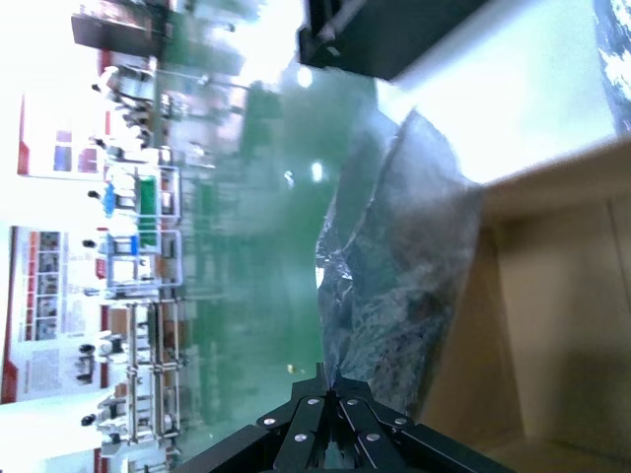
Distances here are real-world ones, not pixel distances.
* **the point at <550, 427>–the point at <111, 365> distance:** 754 cm
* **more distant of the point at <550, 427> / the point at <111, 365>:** the point at <111, 365>
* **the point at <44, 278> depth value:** 634 cm
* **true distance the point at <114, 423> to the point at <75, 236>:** 313 cm
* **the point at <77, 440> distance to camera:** 590 cm
